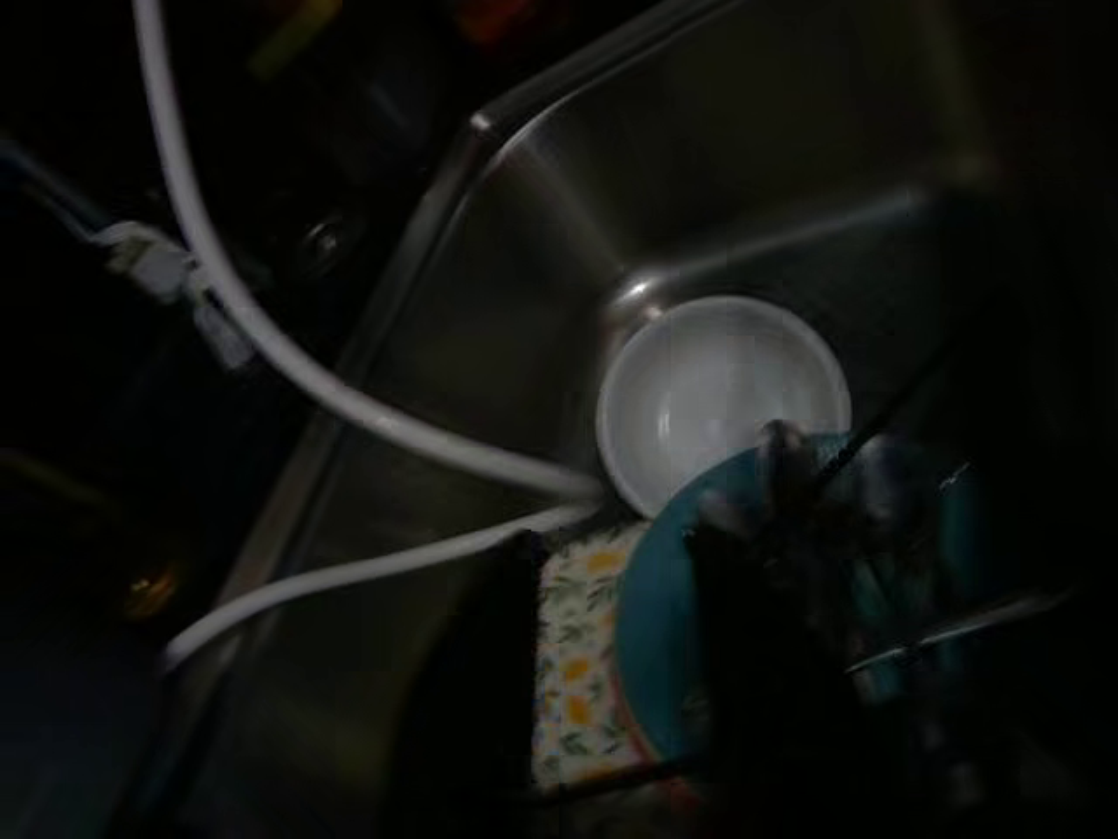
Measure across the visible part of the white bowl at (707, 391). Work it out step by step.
Physical span ≈ 14.8 cm
Endpoints: (597, 440), (824, 340)
Span in pixels = √((824 - 597)² + (440 - 340)²) = 248 px
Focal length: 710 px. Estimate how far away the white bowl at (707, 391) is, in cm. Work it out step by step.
Distance = focal length · physical span / span in pixels = 710 · 14.8 / 248 = 42.4 cm
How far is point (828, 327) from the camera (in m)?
0.460
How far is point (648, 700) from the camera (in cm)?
35.9
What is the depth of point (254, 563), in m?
0.341
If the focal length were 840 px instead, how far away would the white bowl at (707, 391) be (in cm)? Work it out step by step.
Distance = focal length · physical span / span in pixels = 840 · 14.8 / 248 = 50.1 cm
